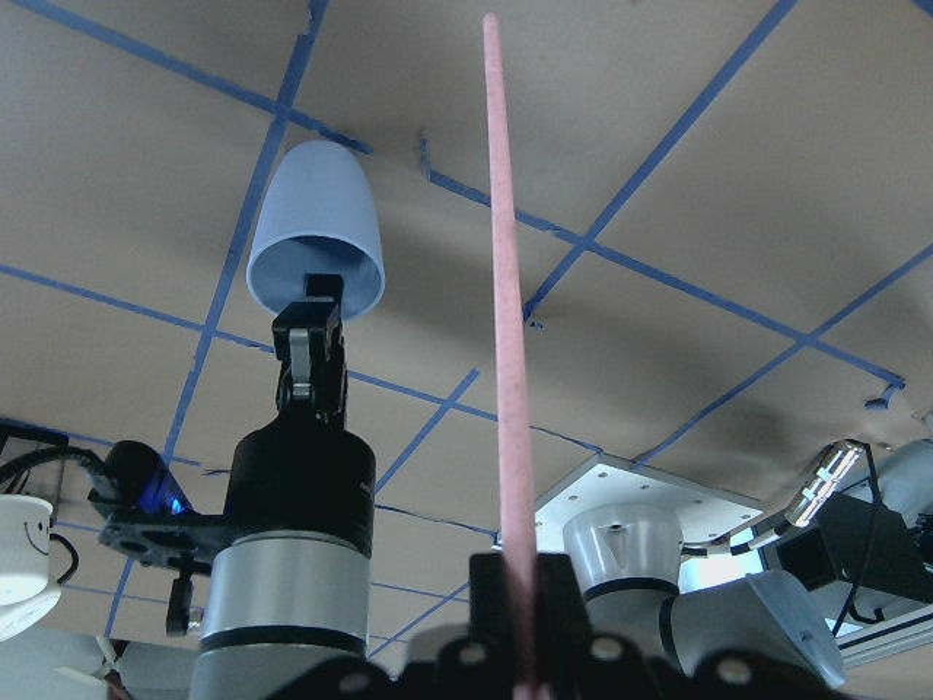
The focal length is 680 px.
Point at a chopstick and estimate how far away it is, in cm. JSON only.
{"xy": [505, 292], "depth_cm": 20.1}
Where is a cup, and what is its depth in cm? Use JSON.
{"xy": [314, 219], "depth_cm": 38.9}
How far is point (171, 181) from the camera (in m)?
0.481
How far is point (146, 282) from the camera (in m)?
0.556
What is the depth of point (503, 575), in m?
0.145
